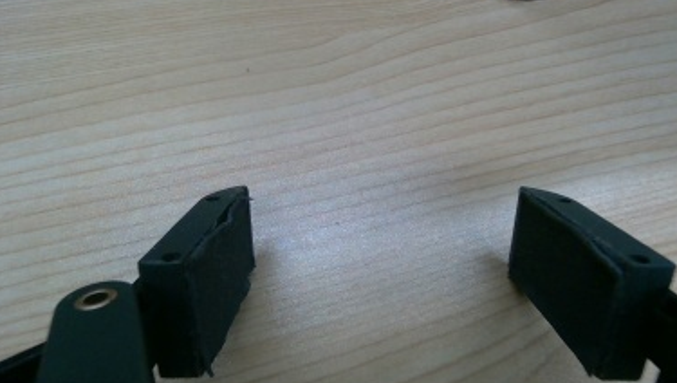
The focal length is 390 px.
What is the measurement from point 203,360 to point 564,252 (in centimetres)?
6.8

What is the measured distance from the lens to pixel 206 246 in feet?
0.224

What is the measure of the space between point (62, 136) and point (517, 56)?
0.161m

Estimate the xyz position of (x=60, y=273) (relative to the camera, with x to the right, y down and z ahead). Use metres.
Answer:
(-0.075, 0.022, 0.105)

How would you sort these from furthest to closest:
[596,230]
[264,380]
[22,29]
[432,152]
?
[22,29]
[432,152]
[264,380]
[596,230]

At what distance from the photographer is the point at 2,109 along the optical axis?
0.438ft

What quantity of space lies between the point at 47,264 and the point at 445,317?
107mm

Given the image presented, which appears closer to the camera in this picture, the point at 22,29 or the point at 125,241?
the point at 125,241

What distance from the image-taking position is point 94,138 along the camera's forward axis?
127 millimetres

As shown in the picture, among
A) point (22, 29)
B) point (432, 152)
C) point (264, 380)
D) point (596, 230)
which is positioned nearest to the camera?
point (596, 230)

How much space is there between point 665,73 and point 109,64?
20.3 centimetres

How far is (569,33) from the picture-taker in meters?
0.150

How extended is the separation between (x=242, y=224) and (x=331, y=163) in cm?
4.4

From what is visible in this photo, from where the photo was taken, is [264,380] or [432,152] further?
[432,152]

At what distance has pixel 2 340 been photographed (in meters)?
0.097

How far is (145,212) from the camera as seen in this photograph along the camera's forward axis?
0.374 ft

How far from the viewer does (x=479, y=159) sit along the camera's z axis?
0.401 ft

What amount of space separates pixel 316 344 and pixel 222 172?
2.28 inches

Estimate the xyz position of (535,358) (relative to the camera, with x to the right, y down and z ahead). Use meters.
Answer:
(0.048, 0.040, 0.094)

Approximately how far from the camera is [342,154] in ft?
0.404

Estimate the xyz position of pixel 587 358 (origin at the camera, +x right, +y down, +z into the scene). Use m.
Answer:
(0.044, 0.030, 0.069)

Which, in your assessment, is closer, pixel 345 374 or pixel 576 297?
pixel 576 297

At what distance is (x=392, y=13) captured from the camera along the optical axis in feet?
0.513
